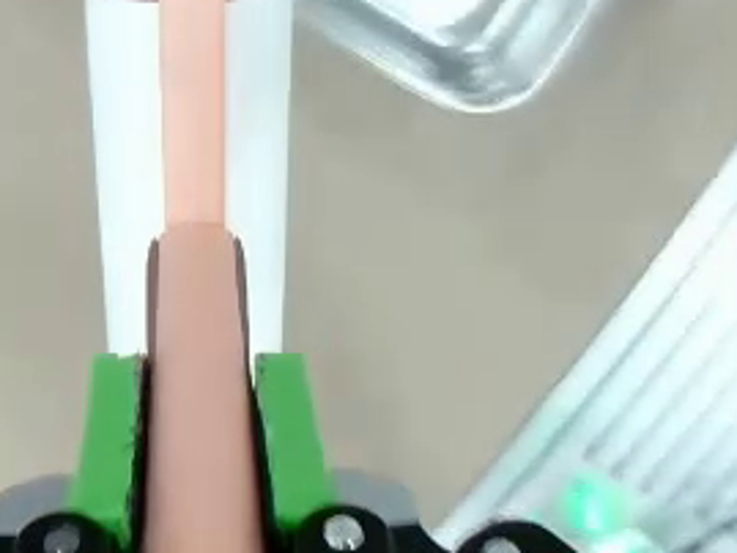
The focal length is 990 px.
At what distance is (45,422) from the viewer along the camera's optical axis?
489mm

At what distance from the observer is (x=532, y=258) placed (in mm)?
469

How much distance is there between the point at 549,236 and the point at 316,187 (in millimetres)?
112

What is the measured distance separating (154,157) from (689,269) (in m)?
0.53

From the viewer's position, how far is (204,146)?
16.8cm

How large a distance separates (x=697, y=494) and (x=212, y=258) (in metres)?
0.65

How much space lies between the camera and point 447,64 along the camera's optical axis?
40.3 cm

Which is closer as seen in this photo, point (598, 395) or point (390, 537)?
point (390, 537)

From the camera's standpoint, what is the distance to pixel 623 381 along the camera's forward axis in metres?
0.68

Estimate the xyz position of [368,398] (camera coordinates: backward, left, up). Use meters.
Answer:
(-0.495, -0.001, -0.061)

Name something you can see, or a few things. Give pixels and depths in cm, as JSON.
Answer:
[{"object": "roller", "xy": [132, 108], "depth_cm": 18.5}]

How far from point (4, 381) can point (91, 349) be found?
0.169ft

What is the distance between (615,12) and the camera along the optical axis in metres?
0.42

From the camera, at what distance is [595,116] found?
441 millimetres

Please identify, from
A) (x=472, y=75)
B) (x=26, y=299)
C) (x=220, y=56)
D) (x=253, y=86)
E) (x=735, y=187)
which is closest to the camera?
(x=220, y=56)

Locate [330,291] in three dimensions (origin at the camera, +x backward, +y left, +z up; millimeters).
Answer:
(-467, 18, -7)

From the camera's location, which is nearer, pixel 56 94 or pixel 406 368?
pixel 56 94

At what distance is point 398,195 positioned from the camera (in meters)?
0.45
